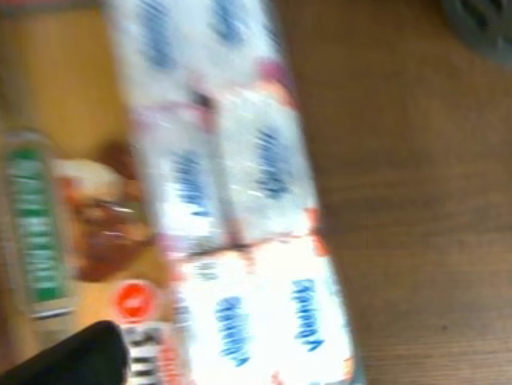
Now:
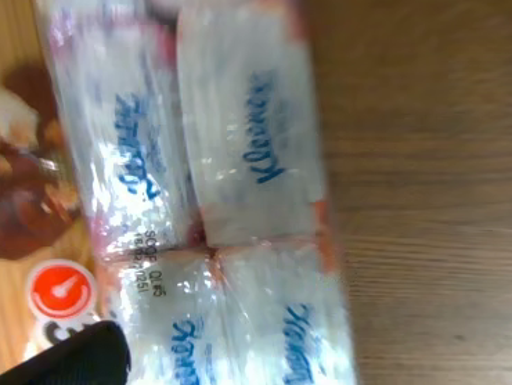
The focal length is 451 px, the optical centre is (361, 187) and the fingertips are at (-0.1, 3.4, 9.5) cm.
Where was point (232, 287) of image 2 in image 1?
[259, 271]
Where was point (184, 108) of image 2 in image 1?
[220, 156]
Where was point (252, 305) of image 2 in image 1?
[271, 282]
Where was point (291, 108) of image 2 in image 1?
[288, 150]
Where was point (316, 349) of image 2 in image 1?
[318, 310]
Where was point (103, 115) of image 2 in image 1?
[168, 166]
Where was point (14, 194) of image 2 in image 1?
[104, 234]
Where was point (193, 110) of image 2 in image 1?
[224, 156]
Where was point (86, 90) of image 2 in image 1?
[157, 150]
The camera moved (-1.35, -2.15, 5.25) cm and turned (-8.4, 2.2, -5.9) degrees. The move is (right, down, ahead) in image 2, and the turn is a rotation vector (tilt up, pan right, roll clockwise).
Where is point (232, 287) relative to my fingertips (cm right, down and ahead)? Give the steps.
Match in image 1: (259, 271)
Lens distortion: small
Without the rotation = (259, 271) rotated by (8.4, -2.2, 5.9) degrees = (238, 193)
Parallax in y = 193 - 287 = -94 px
Pixels from centre = 193 - 187 = 6 px
Depth = (focal length × move down - pixels from centre × move ahead) / parallax = (451 × (-2.15) - 6 × 5.25) / (-94) = (-969.65 - 31.5) / (-94) = -1001.15 / (-94) = 10.7 cm
Right of the camera = (x - centre x) × depth / focal length = (232 - 361) × 10.7 / 451 = -3.1 cm
Down from the camera = (y - centre y) × depth / focal length = (287 - 187) × 10.7 / 451 = 2.4 cm
Offset = (right, down, depth) - fingertips = (-3.1, 2.4, 10.7) - (-0.1, 3.4, 9.5) = (-3.0, -1.0, 1.2) cm
If I closed now, would that point be between the fingertips? maybe
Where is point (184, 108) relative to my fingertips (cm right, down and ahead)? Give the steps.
Match in image 1: (220, 156)
Lens distortion: small
Without the rotation = (220, 156) rotated by (8.4, -2.2, 5.9) degrees = (205, 72)
Parallax in y = 72 - 108 = -36 px
Pixels from centre = 72 - 187 = -115 px
Depth = (focal length × move down - pixels from centre × move ahead) / parallax = (451 × (-2.15) - (-115) × 5.25) / (-36) = (-969.65 - (-603.75)) / (-36) = -365.9 / (-36) = 10.2 cm
Right of the camera = (x - centre x) × depth / focal length = (184 - 361) × 10.2 / 451 = -4.0 cm
Down from the camera = (y - centre y) × depth / focal length = (108 - 187) × 10.2 / 451 = -1.8 cm
Offset = (right, down, depth) - fingertips = (-4.0, -1.8, 10.2) - (-0.1, 3.4, 9.5) = (-3.9, -5.2, 0.7) cm
If I closed now, would that point be between the fingertips? no
